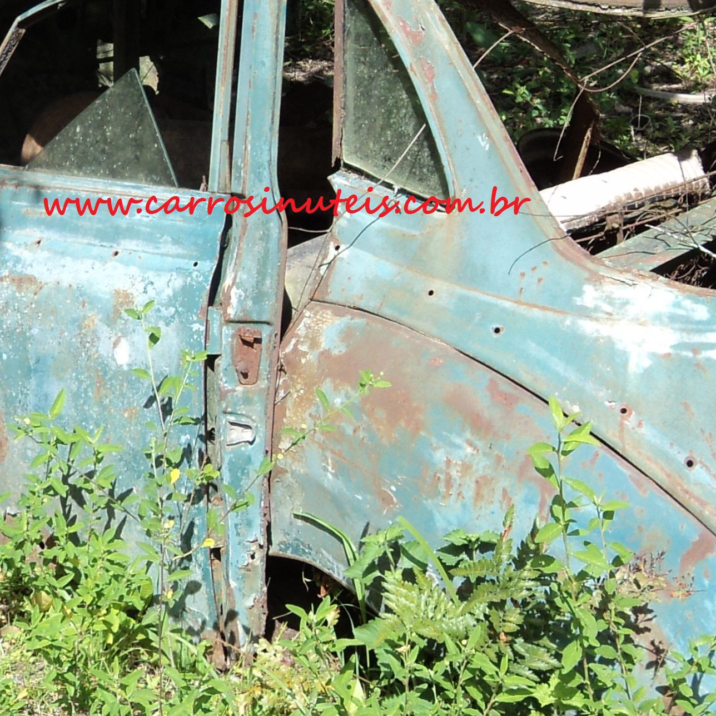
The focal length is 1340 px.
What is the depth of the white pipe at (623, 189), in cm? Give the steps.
Opposite edges: (550, 211), (703, 165)
Physical size ≈ 37.1 cm
Apparent size = √((703 - 550)² + (211 - 165)²) = 160 px
Depth = focal length × physical size / apparent size = 1340 × 37.1 / 160 = 310.7 cm
